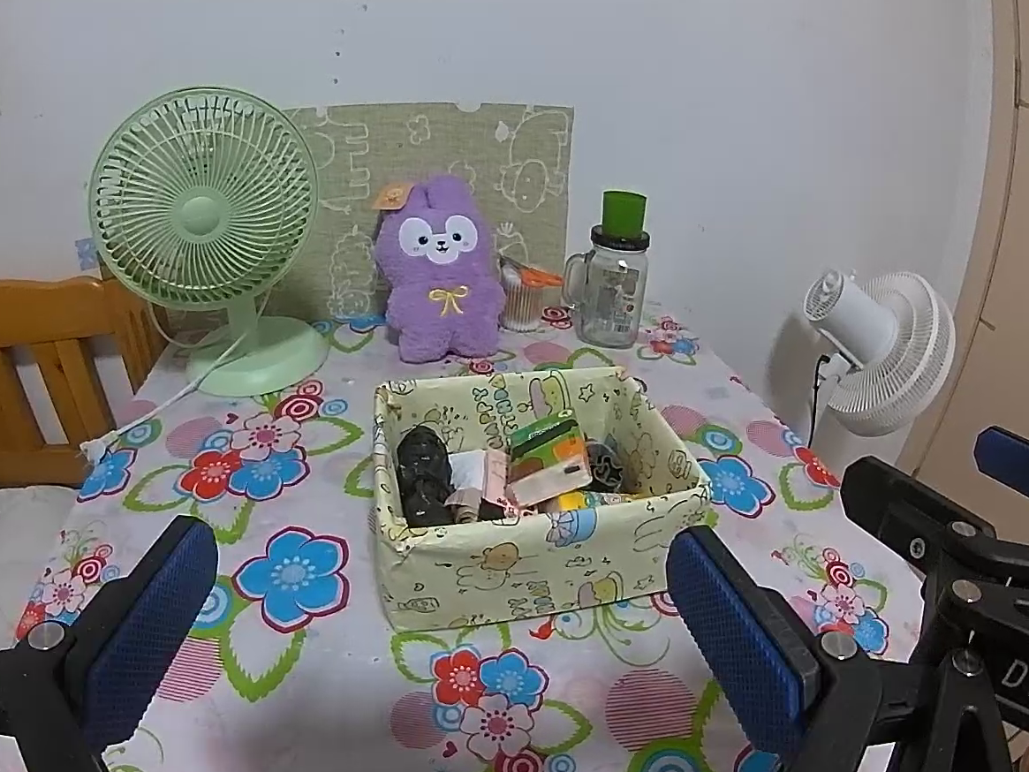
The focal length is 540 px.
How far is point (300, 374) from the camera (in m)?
0.598
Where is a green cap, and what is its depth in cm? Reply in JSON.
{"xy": [625, 208], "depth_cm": 58.1}
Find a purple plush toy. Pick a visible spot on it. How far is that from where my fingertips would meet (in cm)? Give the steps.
Where the fingertips would meet: at (437, 507), depth: about 13.1 cm
Purple plush toy: at (434, 244), depth: about 61.0 cm
Forward = object depth - fingertip depth = 61.0 - 13.1 = 47.9 cm
Right of the fingertips: about -0.4 cm
Down from the fingertips: about -17.3 cm
Distance = sqrt(forward^2 + right^2 + down^2) = sqrt(47.9^2 + (-0.4)^2 + (-17.3)^2) = 50.9 cm
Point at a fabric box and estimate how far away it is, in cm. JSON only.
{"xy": [537, 563], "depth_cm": 28.2}
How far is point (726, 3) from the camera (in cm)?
57.1
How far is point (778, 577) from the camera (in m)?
0.329
